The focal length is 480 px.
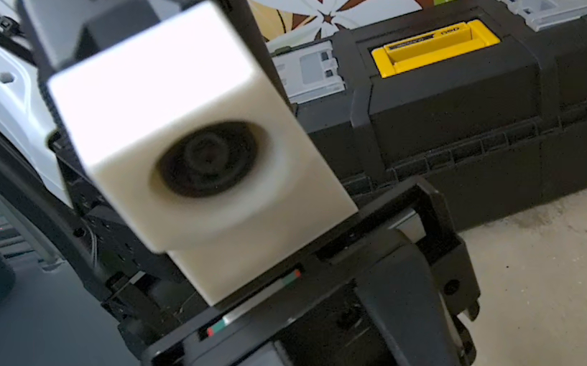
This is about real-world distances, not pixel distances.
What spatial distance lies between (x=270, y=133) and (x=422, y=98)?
1.203 ft

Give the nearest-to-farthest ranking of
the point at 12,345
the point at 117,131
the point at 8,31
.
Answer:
the point at 117,131
the point at 8,31
the point at 12,345

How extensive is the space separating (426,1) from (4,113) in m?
0.464

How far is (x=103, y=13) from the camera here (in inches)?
3.95

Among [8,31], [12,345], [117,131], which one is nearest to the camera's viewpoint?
[117,131]

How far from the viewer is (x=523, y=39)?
43.8 cm

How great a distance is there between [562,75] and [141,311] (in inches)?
15.96

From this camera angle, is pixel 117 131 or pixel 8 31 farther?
pixel 8 31

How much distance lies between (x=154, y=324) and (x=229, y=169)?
1.033 feet

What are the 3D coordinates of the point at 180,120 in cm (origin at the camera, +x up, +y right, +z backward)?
(0.9, -1.6, -8.8)

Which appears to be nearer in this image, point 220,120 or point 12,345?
point 220,120

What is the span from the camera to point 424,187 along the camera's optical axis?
0.154m

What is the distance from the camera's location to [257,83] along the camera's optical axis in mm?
88

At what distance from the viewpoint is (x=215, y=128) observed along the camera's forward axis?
0.094 m

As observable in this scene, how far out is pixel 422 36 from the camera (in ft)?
1.676

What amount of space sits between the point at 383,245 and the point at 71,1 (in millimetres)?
86

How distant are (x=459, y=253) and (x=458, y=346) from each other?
3.5cm

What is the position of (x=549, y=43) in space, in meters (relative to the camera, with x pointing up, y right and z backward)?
(0.127, 0.239, -0.427)

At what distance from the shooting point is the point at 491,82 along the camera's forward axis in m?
0.430

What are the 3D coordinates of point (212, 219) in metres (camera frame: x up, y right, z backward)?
(-0.007, -0.015, -0.108)

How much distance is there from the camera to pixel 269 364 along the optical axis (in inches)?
5.06

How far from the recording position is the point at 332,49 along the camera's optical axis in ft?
1.813

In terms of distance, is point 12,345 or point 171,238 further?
point 12,345
